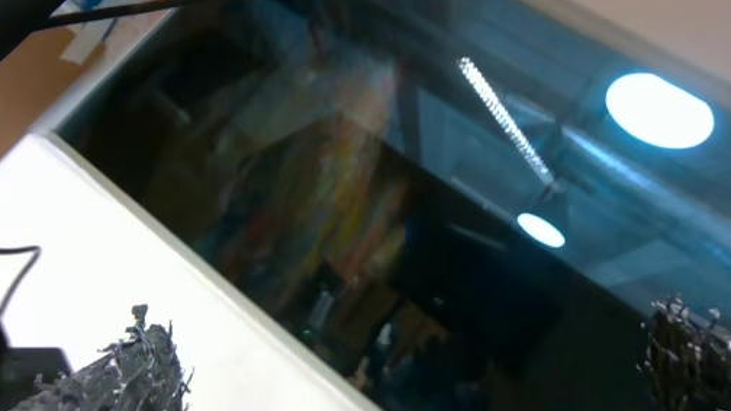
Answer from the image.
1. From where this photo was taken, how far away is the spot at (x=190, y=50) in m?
1.360 metres
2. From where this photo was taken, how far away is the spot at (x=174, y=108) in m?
1.414 metres
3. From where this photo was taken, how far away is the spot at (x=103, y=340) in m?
0.940 metres
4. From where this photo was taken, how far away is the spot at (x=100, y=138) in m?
1.235 metres
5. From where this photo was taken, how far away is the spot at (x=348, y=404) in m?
0.859 metres
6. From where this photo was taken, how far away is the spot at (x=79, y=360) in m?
0.933 metres
